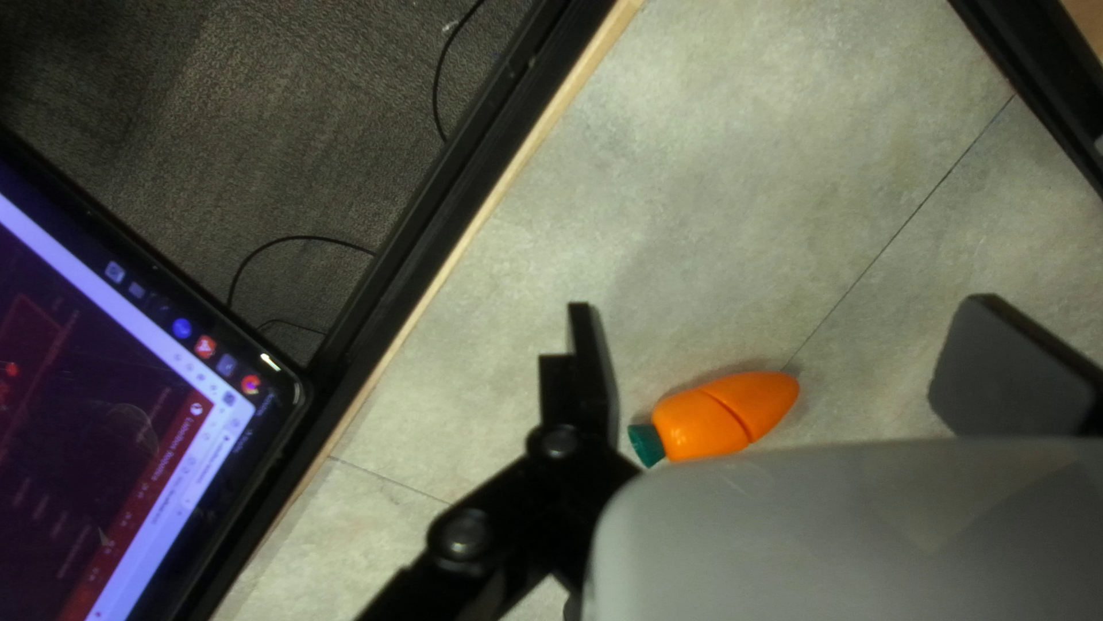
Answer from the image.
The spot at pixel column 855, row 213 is 0 inches above the work surface.
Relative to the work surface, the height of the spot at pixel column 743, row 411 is 1 inch.
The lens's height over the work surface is 9 inches.
